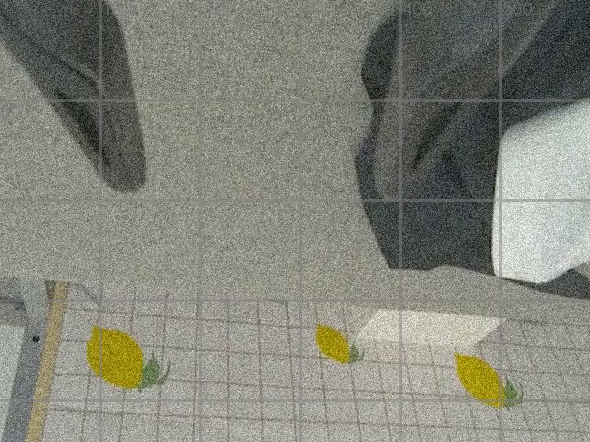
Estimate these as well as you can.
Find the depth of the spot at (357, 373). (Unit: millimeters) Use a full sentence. The z-distance from the camera to the spot at (357, 373) is 949 millimeters.
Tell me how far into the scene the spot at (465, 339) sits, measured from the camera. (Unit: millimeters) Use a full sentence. The distance from the camera to the spot at (465, 339) is 1025 millimeters.
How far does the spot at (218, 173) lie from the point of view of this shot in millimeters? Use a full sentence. The range from the camera to the spot at (218, 173) is 292 millimeters.
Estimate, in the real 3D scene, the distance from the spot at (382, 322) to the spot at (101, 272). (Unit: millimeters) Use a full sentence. The distance separating the spot at (382, 322) and the spot at (101, 272) is roughly 645 millimeters.
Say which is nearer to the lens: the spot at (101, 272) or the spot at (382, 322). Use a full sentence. Out of the spot at (101, 272) and the spot at (382, 322), closest to the camera is the spot at (101, 272).
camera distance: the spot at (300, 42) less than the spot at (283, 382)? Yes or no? yes
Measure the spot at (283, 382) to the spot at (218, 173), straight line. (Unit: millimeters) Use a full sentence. The 3D distance between the spot at (283, 382) and the spot at (218, 173) comes to 667 millimeters.
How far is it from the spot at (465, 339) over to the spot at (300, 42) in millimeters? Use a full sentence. A string stretched from the spot at (465, 339) to the spot at (300, 42) would measure 887 millimeters.
